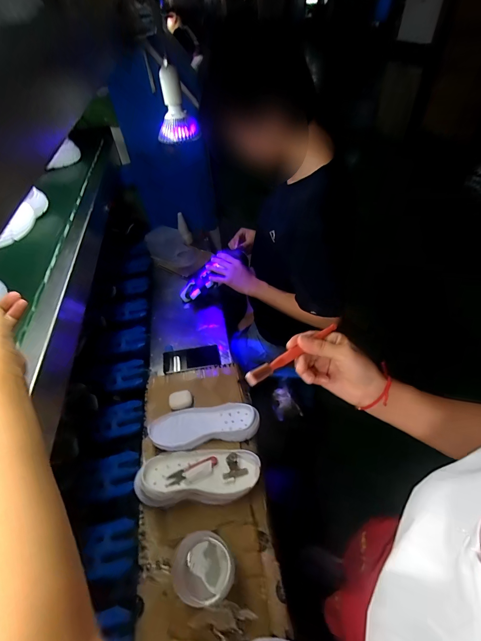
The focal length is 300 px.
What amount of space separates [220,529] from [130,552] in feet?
0.671

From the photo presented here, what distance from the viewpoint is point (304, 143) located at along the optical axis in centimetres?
69.8

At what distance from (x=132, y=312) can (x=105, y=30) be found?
889mm

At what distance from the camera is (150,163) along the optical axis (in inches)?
48.87

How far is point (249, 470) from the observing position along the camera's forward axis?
2.002ft

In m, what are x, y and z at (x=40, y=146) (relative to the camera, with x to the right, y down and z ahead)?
(-0.575, -0.501, 0.873)

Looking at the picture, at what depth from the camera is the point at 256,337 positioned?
1.036 metres

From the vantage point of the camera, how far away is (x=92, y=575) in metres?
0.573

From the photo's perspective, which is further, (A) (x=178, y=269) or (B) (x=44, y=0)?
(A) (x=178, y=269)

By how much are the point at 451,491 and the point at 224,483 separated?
1.429 ft

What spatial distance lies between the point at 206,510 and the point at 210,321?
1.857 feet

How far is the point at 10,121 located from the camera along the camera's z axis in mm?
831

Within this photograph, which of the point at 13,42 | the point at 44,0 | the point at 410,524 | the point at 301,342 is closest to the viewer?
the point at 410,524

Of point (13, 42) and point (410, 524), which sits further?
point (13, 42)

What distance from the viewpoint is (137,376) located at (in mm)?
914

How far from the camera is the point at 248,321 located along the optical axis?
3.769 feet

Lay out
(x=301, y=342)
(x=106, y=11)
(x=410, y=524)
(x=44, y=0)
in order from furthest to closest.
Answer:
1. (x=106, y=11)
2. (x=44, y=0)
3. (x=301, y=342)
4. (x=410, y=524)

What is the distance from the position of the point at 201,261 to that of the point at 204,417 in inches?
25.45

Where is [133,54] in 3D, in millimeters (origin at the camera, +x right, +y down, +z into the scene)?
(-350, -868, 993)

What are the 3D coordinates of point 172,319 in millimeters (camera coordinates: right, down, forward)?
(-232, -5, 1038)

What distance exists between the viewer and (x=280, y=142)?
72.1 centimetres

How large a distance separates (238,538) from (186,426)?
0.242m

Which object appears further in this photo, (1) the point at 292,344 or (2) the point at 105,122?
(2) the point at 105,122
